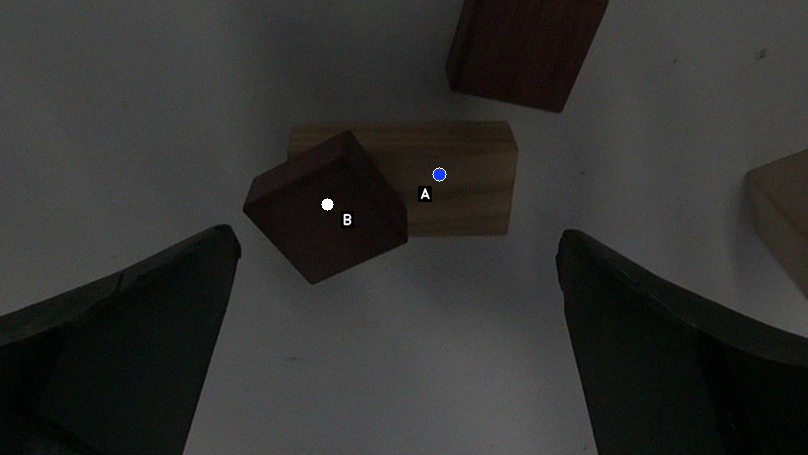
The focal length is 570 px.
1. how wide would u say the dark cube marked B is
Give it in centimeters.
Best guess: 3.1 cm.
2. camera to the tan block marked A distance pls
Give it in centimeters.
I'd estimate 14.7 cm.
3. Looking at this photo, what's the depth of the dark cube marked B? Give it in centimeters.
13.3 cm, roughly.
